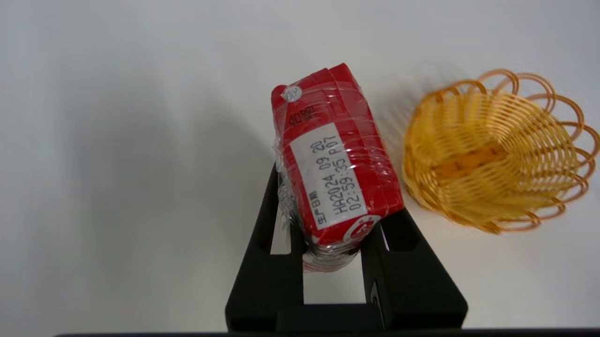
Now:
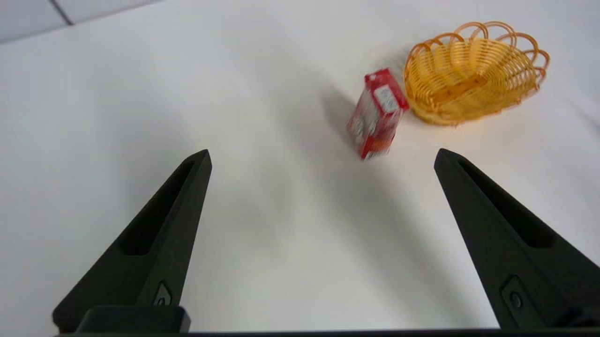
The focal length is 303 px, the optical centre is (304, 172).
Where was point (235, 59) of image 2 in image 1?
[147, 62]
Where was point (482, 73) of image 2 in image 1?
[500, 139]
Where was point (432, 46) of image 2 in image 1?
[446, 95]
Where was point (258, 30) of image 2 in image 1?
[194, 21]
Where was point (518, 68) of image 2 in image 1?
[550, 143]
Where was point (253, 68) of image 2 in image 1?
[174, 81]
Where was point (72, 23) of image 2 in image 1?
out of view
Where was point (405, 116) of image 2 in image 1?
hidden
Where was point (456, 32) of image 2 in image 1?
[479, 79]
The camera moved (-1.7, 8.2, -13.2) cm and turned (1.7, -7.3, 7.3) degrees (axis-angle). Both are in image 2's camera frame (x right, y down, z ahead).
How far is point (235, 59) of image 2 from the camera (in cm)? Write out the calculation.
In image 1: (147, 62)
Lens distortion: small
Corrected for the turn = (147, 62) rotated by (-1.7, 7.3, -7.3) degrees = (183, 95)
Disparity in x = 183 − 235 = -52 px
Pixels from centre = 183 − 304 = -121 px
Depth = (focal length × move right − pixels from centre × move ahead) ÷ disparity = (303 × (-1.7) − (-121) × (-13.2)) ÷ (-52) = (-515.1 − 1597.2) ÷ (-52) = -2112.3 ÷ (-52) = 40.6 cm
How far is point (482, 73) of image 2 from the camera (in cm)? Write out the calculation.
In image 1: (500, 139)
Lens distortion: small
Corrected for the turn = (500, 139) rotated by (-1.7, 7.3, -7.3) degrees = (553, 116)
Disparity in x = 553 − 482 = 71 px
Pixels from centre = 553 − 304 = 249 px
Depth = (focal length × move right − pixels from centre × move ahead) ÷ disparity = (303 × (-1.7) − 249 × (-13.2)) ÷ 71 = (-515.1 − (-3286.8)) ÷ 71 = 2771.7 ÷ 71 = 39.0 cm
